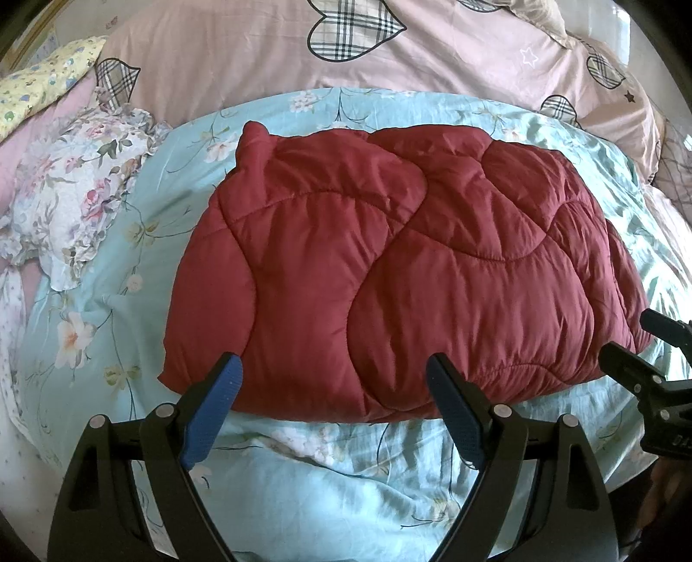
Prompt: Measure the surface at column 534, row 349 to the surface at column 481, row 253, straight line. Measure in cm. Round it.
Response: 8

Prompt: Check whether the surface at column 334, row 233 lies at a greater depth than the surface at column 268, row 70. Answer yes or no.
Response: no

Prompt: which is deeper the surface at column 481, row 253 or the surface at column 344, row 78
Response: surface at column 344, row 78

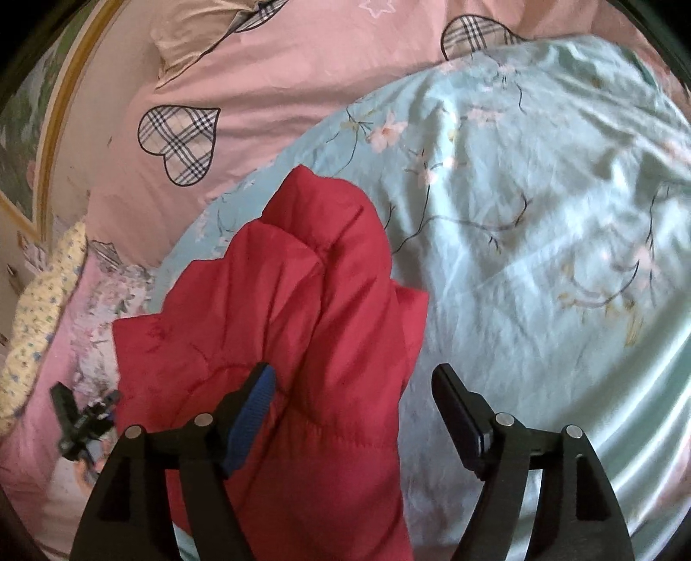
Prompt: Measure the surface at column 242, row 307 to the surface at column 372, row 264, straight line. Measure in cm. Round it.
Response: 8

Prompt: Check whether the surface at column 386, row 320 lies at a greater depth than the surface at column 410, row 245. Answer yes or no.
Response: no

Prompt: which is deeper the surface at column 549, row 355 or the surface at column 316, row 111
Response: surface at column 316, row 111

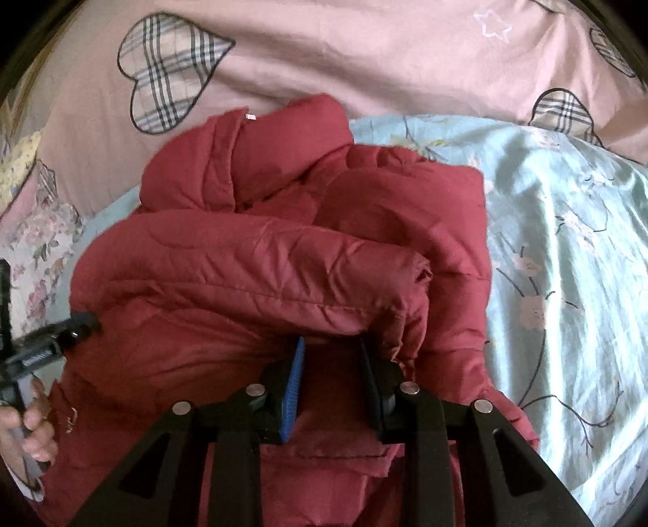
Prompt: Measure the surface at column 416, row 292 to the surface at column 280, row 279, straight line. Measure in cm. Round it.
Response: 6

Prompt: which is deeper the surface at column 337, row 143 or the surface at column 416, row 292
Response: surface at column 337, row 143

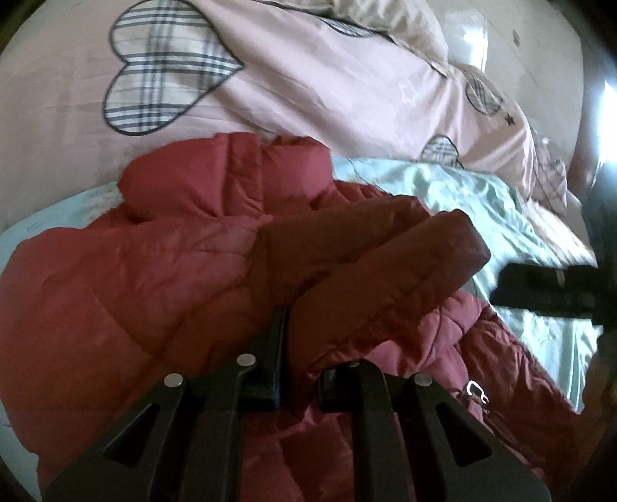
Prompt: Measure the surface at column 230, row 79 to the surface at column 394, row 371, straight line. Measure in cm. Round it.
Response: 36

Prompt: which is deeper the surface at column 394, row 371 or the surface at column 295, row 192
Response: surface at column 295, row 192

